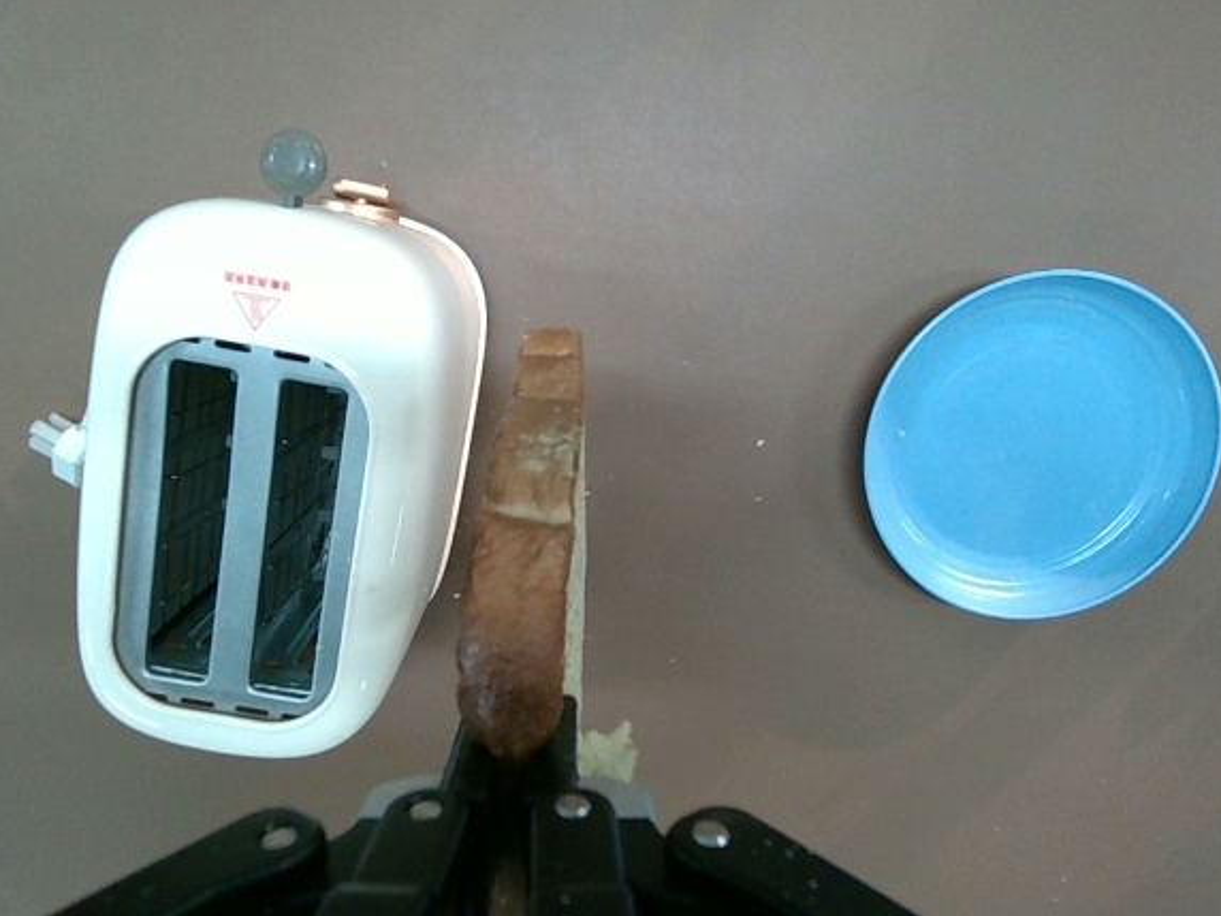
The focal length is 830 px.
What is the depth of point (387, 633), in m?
0.330
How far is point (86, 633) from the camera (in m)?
0.323
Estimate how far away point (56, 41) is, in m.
0.427
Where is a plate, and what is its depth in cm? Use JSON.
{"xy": [1044, 453], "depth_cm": 47.6}
